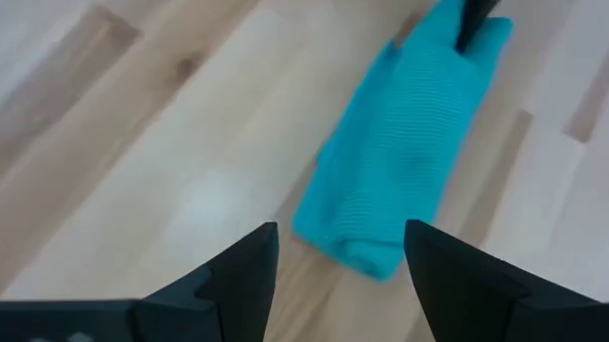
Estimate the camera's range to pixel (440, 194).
Approx. 17.2 cm.
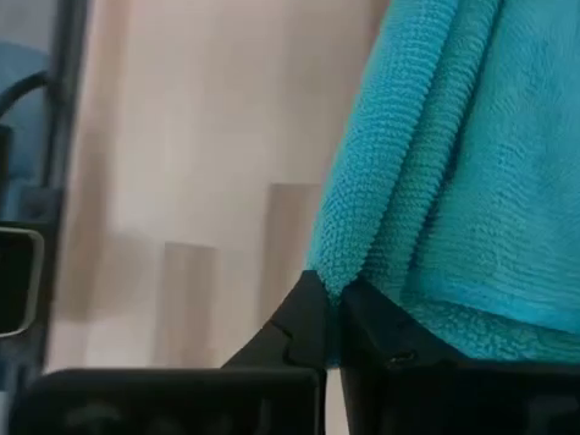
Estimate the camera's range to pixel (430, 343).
Approx. 6.6 cm.
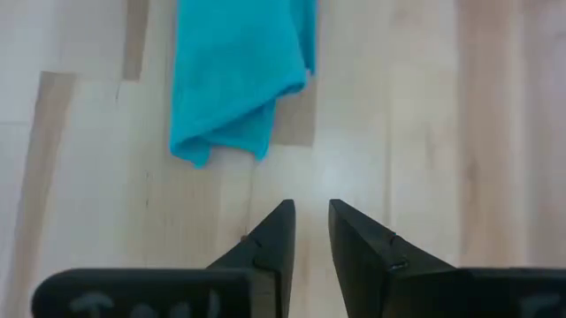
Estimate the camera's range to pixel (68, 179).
Approx. 13.3 cm.
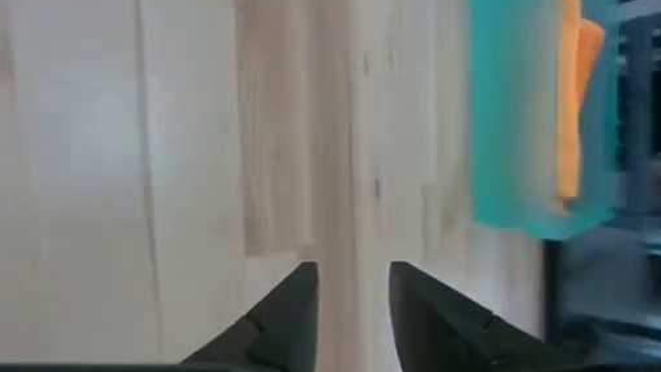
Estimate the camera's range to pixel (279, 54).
Approx. 21.7 cm.
